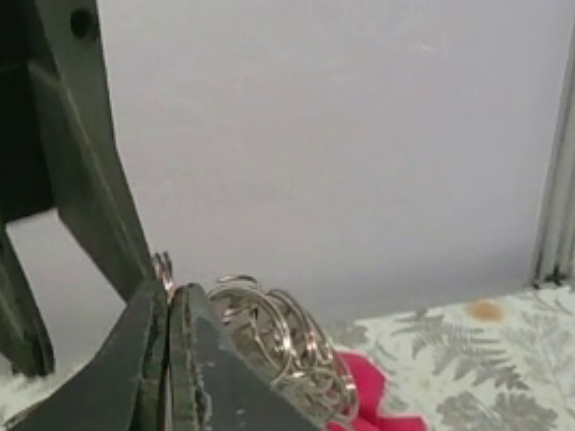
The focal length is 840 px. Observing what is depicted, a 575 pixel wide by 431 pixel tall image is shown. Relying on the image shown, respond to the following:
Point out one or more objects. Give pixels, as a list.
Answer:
- silver rings (267, 318)

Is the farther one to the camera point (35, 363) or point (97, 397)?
point (35, 363)

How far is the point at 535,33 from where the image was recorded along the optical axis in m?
0.932

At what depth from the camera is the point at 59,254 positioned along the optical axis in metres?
0.840

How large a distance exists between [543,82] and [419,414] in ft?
1.335

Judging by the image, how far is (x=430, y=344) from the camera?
0.886 m

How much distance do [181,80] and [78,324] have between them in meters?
0.284

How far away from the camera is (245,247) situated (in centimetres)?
91.8

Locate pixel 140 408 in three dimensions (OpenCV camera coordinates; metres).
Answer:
(-0.016, 0.021, 0.089)

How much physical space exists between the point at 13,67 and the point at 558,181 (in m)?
0.872

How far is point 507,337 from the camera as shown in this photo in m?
0.907

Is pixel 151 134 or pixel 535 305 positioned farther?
pixel 535 305

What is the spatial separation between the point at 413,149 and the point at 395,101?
2.44 inches

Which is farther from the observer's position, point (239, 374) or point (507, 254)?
point (507, 254)

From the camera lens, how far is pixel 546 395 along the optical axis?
2.688ft

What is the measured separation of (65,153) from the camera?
223 mm

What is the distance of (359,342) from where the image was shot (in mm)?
883

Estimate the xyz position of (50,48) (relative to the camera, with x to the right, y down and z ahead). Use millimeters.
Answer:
(-62, -44, 213)
